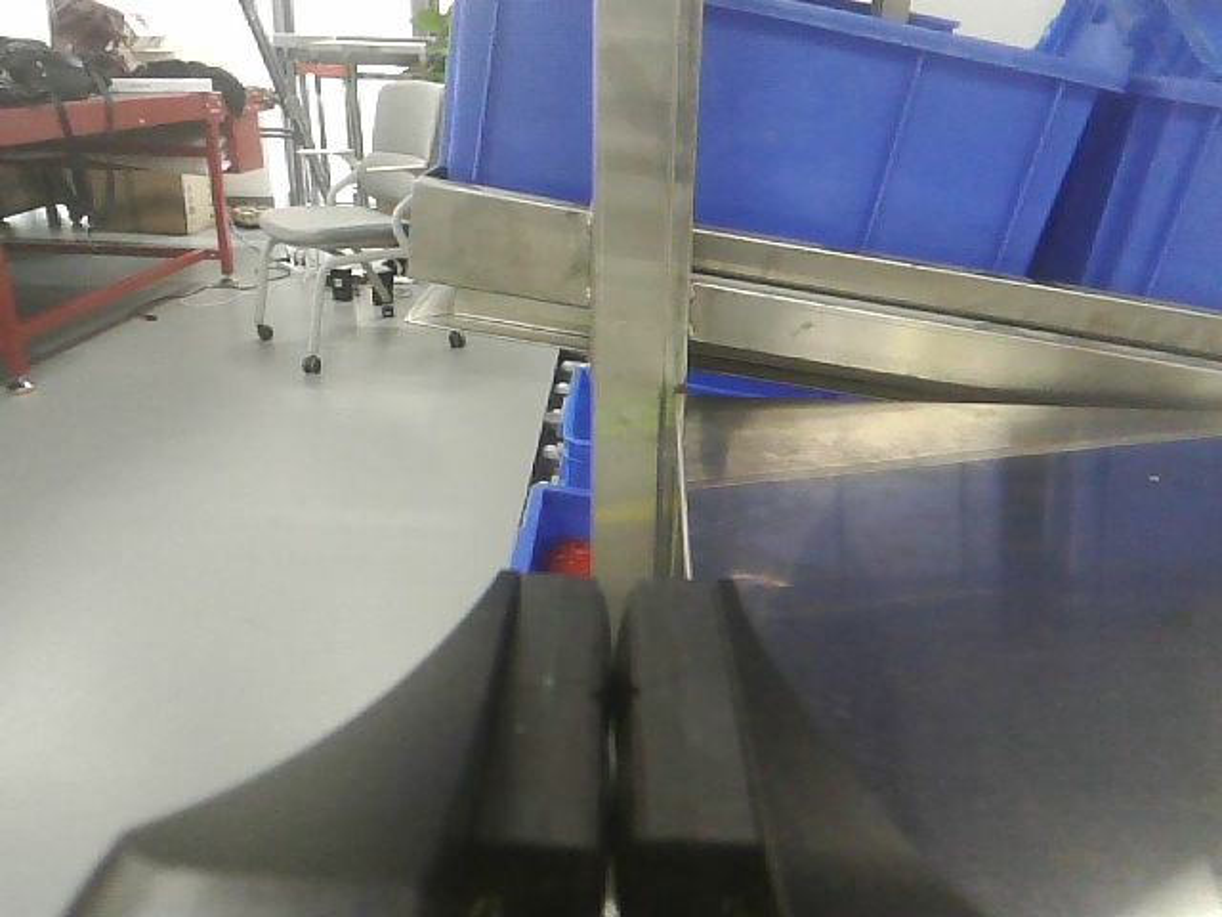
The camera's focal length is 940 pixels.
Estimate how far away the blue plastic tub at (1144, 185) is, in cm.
64.2
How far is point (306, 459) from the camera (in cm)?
220.8
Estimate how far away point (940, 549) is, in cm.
42.6
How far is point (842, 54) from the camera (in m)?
0.642
